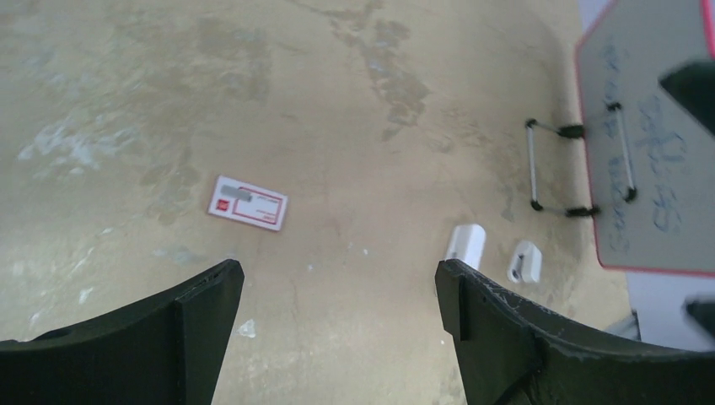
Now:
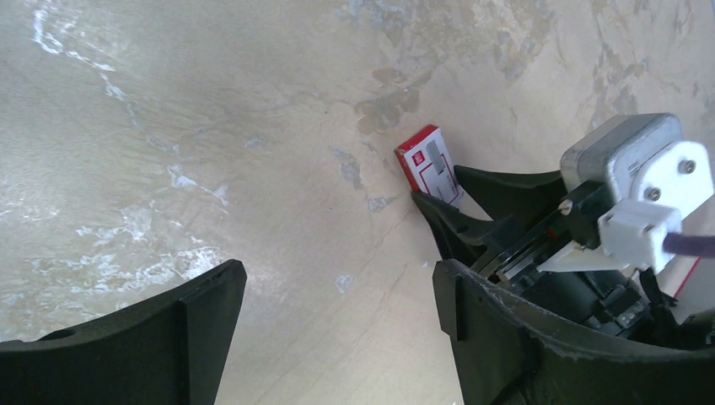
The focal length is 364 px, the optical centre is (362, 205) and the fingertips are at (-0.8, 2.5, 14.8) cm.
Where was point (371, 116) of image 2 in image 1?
[165, 210]
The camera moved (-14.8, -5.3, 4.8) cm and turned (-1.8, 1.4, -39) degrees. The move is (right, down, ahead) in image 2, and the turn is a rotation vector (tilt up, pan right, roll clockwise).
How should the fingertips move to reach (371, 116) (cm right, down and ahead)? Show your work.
Same point in image 1: (165, 210)
Lens distortion: small
With the camera's turn undone = (165, 210) rotated by (1.8, -1.4, 39) degrees = (198, 69)
Disparity in x = 198 - 371 = -173 px
Pixels from centre = 198 - 362 = -164 px
Depth = (focal length · move right - pixels from centre · move ahead) / disparity = (364 · (-14.8) - (-164) · 4.8) / (-173) = (-5387.2 - (-787.2)) / (-173) = -4600 / (-173) = 26.6 cm
Right of the camera = (x - centre x) · depth / focal length = (371 - 362) · 26.6 / 364 = 0.7 cm
Down from the camera = (y - centre y) · depth / focal length = (116 - 205) · 26.6 / 364 = -6.5 cm
From the fingertips = (right, down, depth) - fingertips = (0.7, -6.5, 26.6) - (-0.8, 2.5, 14.8) = (1.5, -9.0, 11.8) cm
Would closing now pinch that exact spot? no
